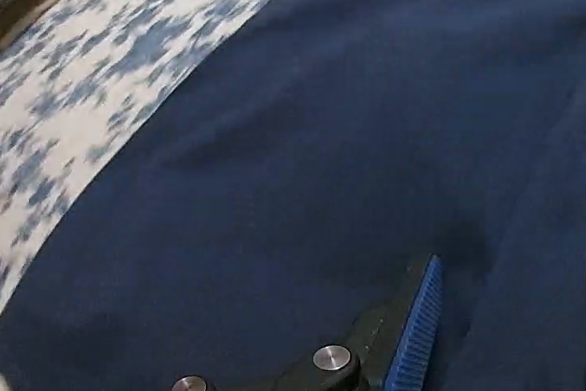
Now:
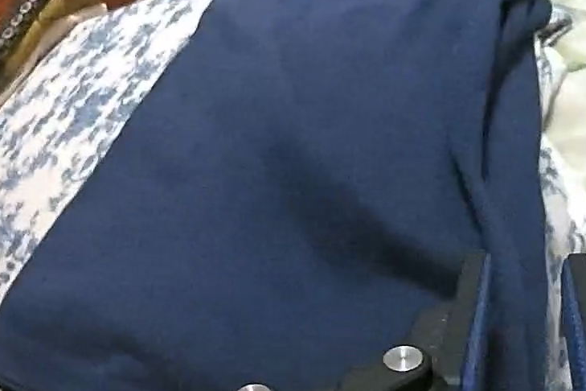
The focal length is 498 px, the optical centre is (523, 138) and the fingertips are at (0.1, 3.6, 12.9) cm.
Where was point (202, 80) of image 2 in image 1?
[296, 35]
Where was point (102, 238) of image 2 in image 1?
[147, 206]
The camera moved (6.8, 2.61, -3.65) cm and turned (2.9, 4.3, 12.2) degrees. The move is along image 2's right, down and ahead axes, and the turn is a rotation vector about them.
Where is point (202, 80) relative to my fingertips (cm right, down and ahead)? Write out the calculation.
Match in image 1: (296, 35)
Lens distortion: too large to triangulate
Estimated depth ≈ 26.0 cm
Right of the camera ≈ -19.8 cm
Down from the camera ≈ -3.6 cm
From the fingertips = (right, down, depth) - fingertips = (-19.8, -3.6, 26.0) - (0.1, 3.6, 12.9) = (-19.9, -7.2, 13.1) cm
If I closed now, would that point be between the fingertips? no
